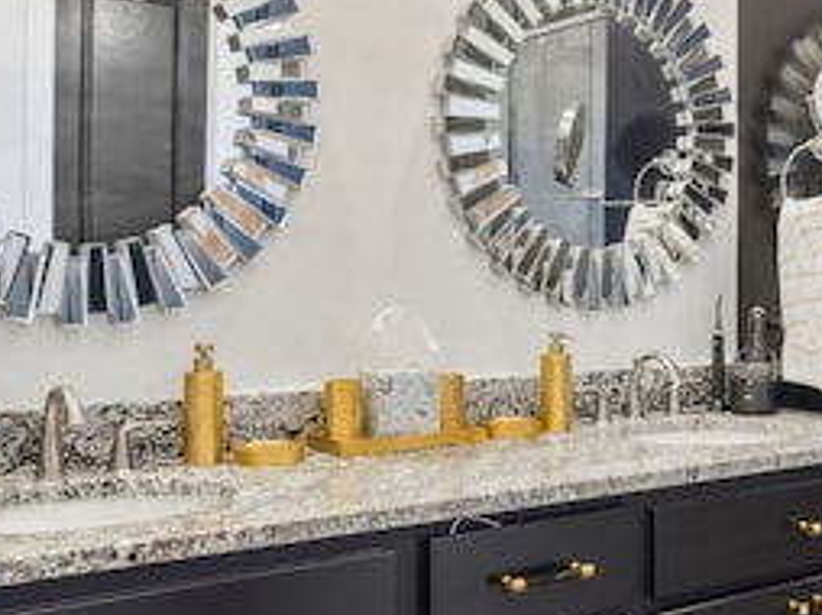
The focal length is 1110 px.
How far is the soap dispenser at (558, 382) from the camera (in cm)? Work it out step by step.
Opposite edges: (556, 331), (556, 434)
True size ≈ 23.0 cm
Size in pixels = 434 - 331 = 103 px
Depth = focal length * true size / size in pixels = 1110 * 23.0 / 103 = 247.9 cm
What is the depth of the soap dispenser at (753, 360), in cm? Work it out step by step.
Opposite edges: (754, 305), (753, 414)
True size ≈ 27.0 cm
Size in pixels = sqrt((754 - 753)^2 + (414 - 305)^2) = 109 px
Depth = focal length * true size / size in pixels = 1110 * 27.0 / 109 = 275.0 cm
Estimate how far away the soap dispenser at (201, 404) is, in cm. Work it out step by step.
Opposite edges: (202, 343), (204, 467)
True size ≈ 22.9 cm
Size in pixels = sqrt((204 - 202)^2 + (467 - 343)^2) = 124 px
Depth = focal length * true size / size in pixels = 1110 * 22.9 / 124 = 205.0 cm
